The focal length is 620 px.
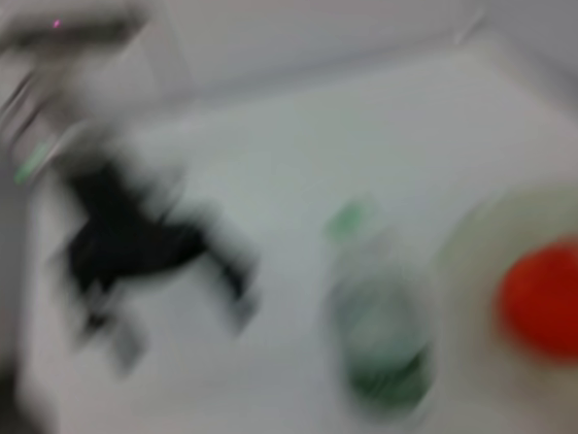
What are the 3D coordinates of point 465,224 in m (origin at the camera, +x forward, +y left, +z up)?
(0.538, -0.152, -0.006)

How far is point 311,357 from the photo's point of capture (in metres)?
0.465

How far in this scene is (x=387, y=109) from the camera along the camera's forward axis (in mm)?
740

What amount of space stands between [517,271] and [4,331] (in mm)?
847

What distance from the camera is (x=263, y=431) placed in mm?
421

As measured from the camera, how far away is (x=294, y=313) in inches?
19.81

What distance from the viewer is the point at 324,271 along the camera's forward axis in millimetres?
538

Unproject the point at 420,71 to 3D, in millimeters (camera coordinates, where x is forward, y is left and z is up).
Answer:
(805, -169, 187)

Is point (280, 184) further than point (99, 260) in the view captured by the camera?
Yes

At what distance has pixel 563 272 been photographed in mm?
410

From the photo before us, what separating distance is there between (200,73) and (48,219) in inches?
10.67

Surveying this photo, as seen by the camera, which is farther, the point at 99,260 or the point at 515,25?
the point at 515,25

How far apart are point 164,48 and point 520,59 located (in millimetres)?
437

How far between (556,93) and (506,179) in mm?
180

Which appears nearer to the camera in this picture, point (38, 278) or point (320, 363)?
point (320, 363)

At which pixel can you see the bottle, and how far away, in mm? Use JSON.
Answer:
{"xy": [376, 334], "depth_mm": 348}

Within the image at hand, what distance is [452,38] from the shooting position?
2.862 feet

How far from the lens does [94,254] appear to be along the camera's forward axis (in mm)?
379
